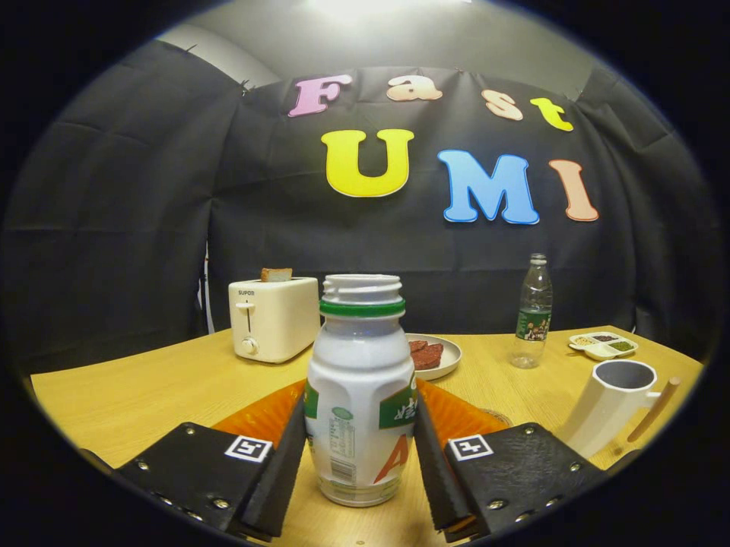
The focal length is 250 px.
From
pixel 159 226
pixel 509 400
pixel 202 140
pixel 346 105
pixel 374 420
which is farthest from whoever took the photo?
pixel 346 105

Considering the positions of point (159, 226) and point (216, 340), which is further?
point (159, 226)

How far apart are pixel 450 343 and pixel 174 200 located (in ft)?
2.972

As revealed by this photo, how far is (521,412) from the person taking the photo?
0.197m

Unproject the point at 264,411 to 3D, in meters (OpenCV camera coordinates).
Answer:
(-0.047, 0.073, 0.093)

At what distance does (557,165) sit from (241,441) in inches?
47.07

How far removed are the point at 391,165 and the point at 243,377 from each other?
2.678ft

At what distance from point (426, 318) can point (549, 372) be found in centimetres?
47.2

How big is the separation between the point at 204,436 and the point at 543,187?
107.8cm

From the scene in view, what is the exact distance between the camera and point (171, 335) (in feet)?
1.967

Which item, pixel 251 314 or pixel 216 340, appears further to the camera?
pixel 216 340

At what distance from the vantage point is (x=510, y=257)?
2.387ft

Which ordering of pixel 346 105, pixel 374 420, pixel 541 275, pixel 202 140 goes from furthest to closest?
1. pixel 346 105
2. pixel 202 140
3. pixel 541 275
4. pixel 374 420

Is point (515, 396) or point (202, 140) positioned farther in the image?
point (202, 140)

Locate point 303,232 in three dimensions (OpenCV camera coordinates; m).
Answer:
(-0.204, -0.158, 0.797)

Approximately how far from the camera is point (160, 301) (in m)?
0.574

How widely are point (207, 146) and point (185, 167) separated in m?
0.156

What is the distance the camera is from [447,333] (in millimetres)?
740

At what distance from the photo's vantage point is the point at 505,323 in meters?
0.717

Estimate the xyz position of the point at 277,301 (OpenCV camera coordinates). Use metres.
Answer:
(-0.138, 0.050, 0.376)

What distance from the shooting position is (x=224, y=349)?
0.419m

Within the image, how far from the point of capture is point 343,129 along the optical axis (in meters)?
0.803

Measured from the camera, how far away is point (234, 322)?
36.9 centimetres
